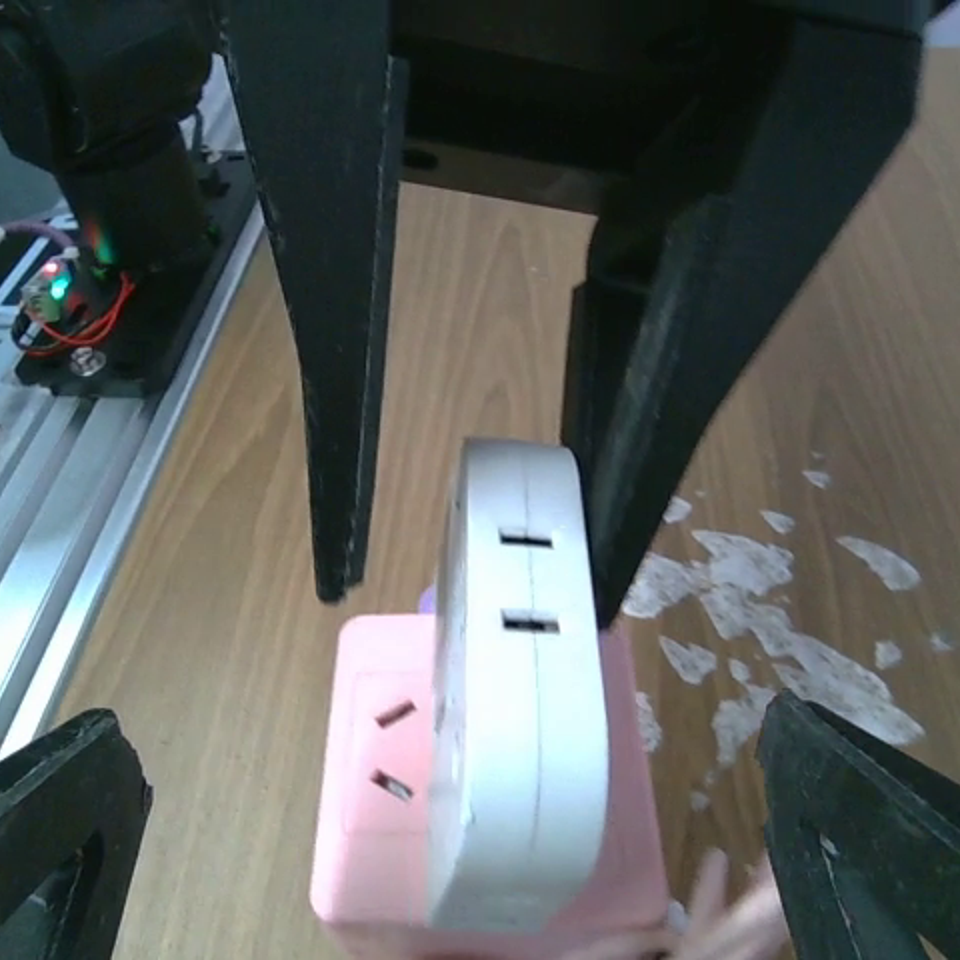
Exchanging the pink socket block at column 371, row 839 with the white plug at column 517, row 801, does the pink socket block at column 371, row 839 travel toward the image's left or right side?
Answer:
right
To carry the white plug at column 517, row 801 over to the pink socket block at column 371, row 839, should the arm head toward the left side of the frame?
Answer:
yes
